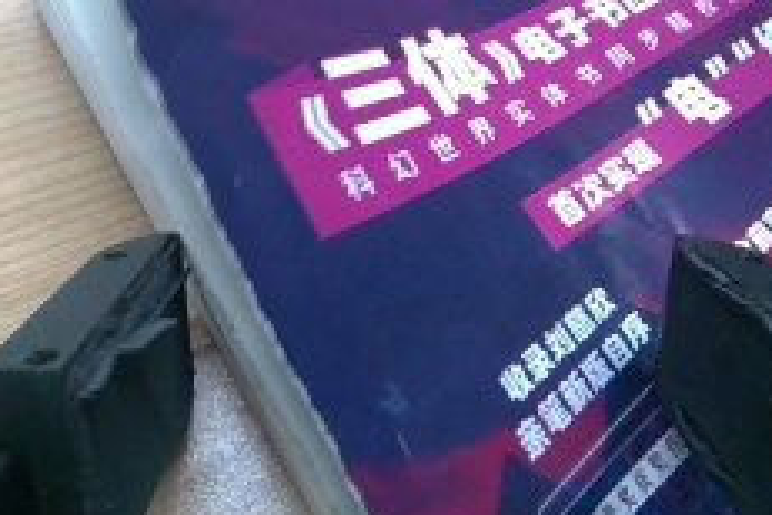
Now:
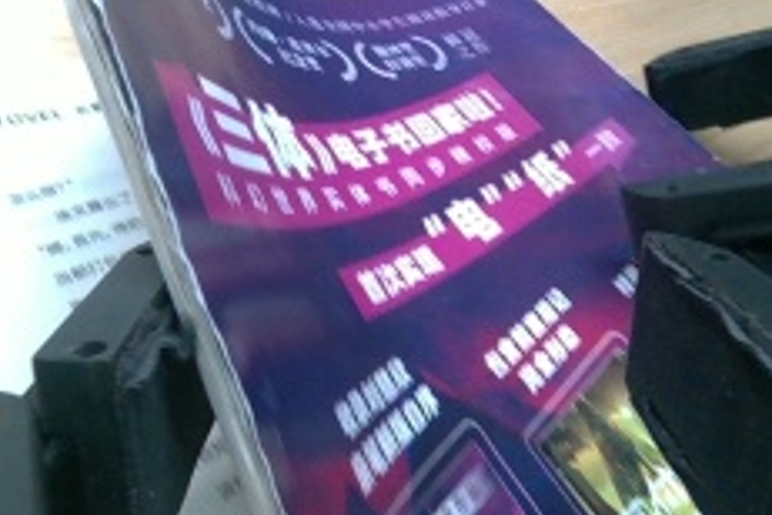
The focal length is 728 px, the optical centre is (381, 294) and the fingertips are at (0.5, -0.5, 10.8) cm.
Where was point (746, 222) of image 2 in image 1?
out of view
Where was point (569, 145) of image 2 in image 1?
out of view
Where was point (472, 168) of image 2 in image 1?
[693, 36]
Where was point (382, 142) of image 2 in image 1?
[582, 19]
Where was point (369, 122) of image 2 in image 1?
out of view
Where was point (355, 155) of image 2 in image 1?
[549, 45]
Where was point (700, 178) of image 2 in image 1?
out of view
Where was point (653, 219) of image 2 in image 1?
out of view
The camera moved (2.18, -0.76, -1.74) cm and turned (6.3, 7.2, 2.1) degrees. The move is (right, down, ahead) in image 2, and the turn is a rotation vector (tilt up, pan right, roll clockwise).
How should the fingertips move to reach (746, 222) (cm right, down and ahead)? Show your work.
Same point in image 1: out of view, so can't triangulate
Depth ≈ 14.9 cm
Right of the camera = (x − centre x) × depth / focal length = (746 − 381) × 14.9 / 728 = 7.5 cm
Down from the camera = (y − centre y) × depth / focal length = (222 − 294) × 14.9 / 728 = -1.5 cm
From the fingertips = (right, down, depth) − fingertips = (7.5, -1.5, 14.9) − (0.5, -0.5, 10.8) = (7.0, -1.0, 4.1) cm
Between the fingers? no
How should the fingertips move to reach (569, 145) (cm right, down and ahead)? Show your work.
Same point in image 1: out of view, so can't triangulate
Depth ≈ 18.9 cm
Right of the camera = (x − centre x) × depth / focal length = (569 − 381) × 18.9 / 728 = 4.9 cm
Down from the camera = (y − centre y) × depth / focal length = (145 − 294) × 18.9 / 728 = -3.9 cm
From the fingertips = (right, down, depth) − fingertips = (4.9, -3.9, 18.9) − (0.5, -0.5, 10.8) = (4.4, -3.4, 8.1) cm
Between the fingers? no
